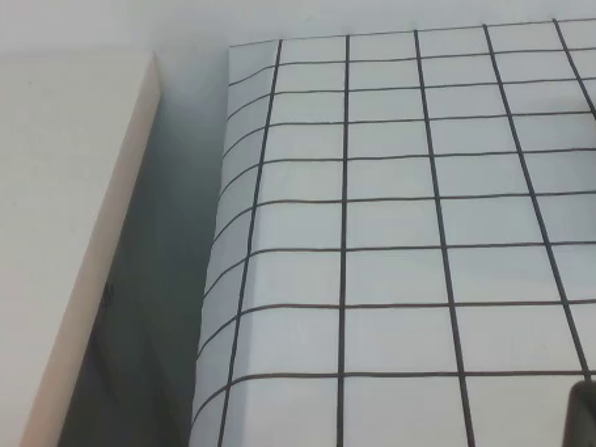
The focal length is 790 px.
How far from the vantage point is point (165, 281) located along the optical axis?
726 millimetres

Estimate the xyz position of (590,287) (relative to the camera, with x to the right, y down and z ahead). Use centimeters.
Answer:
(12.8, 2.8, 34.5)

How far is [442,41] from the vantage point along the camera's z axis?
0.550 meters

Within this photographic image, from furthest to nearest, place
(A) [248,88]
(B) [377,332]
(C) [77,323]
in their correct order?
(A) [248,88], (C) [77,323], (B) [377,332]

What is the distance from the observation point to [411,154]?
0.443 meters

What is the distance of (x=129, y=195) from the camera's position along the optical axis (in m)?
0.495

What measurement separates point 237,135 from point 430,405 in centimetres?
24.6

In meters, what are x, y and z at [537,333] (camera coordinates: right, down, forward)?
(0.100, 0.046, 0.327)

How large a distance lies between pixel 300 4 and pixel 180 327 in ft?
1.110

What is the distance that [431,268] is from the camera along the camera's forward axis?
366 millimetres

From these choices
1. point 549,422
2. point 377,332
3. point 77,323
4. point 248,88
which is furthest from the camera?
point 248,88

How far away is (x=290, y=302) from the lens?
0.358 m

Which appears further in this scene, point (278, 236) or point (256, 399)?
point (278, 236)

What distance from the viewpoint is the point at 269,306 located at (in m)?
0.357

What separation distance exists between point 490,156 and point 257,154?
0.133 m

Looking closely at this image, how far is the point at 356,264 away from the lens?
0.374 metres

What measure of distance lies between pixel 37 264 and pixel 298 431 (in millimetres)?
179

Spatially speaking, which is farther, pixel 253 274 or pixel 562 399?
pixel 253 274

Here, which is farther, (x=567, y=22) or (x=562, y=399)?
(x=567, y=22)

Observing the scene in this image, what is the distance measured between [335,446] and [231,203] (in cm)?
18.2

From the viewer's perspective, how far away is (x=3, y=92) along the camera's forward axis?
56.3cm

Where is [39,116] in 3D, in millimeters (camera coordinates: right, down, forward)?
(-170, -71, 531)

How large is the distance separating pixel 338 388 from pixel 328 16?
0.333 metres
